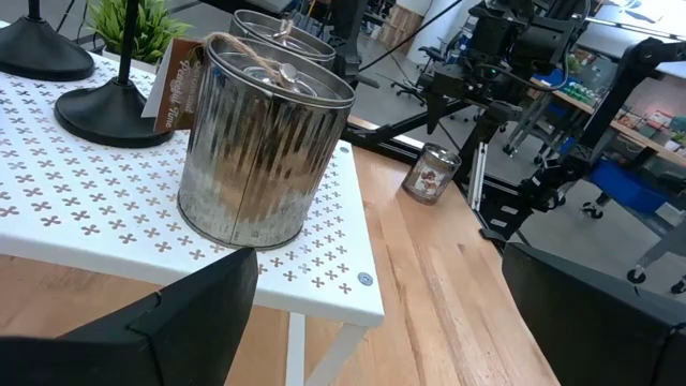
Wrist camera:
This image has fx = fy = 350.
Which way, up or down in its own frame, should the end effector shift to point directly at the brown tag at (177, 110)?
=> up
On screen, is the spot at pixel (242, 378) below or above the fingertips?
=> below
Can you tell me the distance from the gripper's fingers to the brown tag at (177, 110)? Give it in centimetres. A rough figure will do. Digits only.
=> 14
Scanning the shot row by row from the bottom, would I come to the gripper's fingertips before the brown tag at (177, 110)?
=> yes
